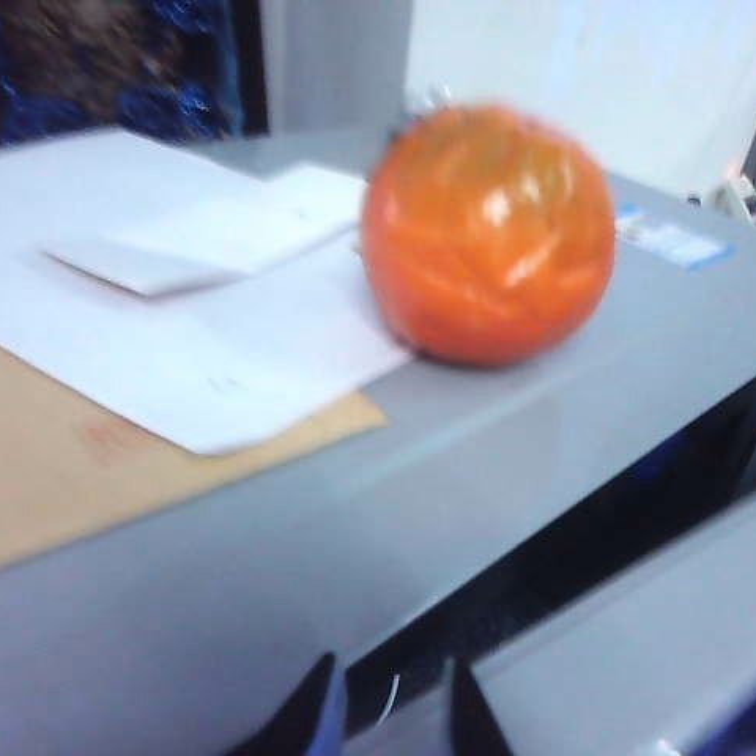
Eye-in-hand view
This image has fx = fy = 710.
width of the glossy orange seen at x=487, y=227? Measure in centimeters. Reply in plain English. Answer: 7.0cm wide.
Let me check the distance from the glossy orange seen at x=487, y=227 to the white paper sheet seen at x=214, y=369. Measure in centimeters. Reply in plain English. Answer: Close to 8.4cm.
